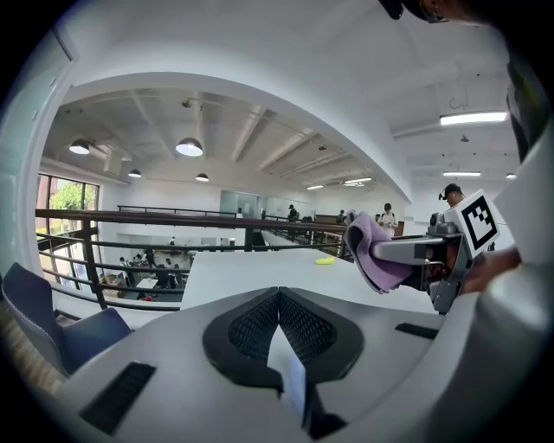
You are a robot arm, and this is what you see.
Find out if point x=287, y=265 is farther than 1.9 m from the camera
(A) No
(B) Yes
A
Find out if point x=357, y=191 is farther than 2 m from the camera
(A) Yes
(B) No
A
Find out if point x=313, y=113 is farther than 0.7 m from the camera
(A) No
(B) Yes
B
